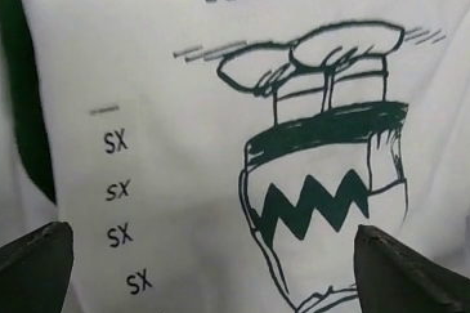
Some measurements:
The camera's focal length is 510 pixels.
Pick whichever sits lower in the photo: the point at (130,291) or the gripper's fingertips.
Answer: the point at (130,291)
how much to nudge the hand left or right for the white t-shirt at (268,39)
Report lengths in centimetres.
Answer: right: 1.9 centimetres
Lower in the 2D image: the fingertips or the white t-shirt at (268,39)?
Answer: the fingertips
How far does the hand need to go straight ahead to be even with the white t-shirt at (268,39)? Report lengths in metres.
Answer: 0.072 metres
